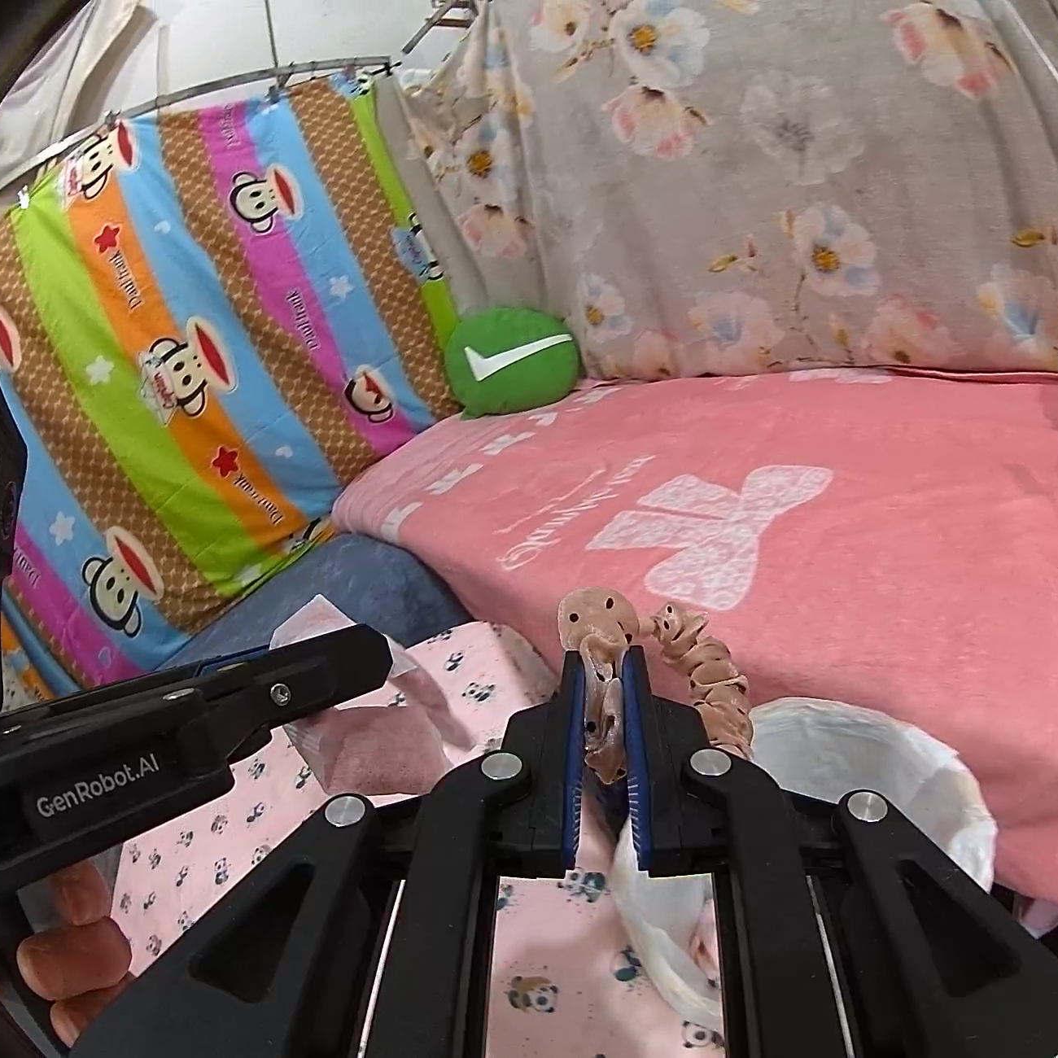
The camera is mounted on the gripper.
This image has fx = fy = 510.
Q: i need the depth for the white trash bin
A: 353 millimeters.
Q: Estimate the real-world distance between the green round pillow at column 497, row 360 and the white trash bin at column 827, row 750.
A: 1144 millimeters.
